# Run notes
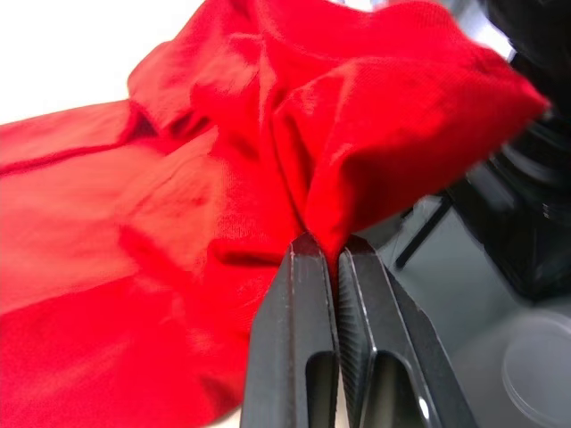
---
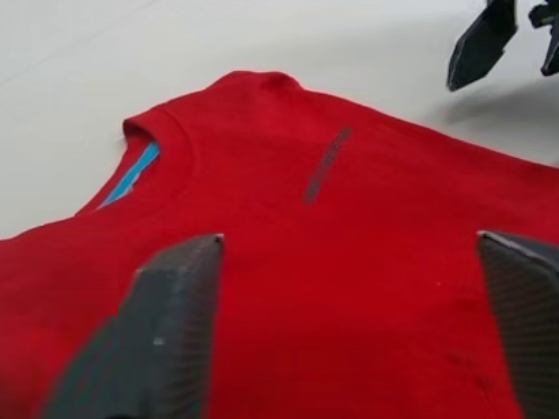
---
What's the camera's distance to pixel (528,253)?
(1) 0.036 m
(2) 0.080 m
2
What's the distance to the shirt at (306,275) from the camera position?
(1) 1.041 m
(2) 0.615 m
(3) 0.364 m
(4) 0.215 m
4
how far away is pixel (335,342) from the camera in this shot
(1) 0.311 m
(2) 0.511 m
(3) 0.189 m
3
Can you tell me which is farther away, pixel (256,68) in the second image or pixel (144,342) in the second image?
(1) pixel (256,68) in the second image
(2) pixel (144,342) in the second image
1
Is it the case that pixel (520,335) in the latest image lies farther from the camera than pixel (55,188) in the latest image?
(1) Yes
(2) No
2
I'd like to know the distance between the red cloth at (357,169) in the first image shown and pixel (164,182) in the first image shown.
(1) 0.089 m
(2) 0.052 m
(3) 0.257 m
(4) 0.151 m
1
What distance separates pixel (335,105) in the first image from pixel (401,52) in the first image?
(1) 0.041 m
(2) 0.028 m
2
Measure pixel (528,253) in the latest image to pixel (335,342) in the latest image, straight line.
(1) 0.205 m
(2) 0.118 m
2
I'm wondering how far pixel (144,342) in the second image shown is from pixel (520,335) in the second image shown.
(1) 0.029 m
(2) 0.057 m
2
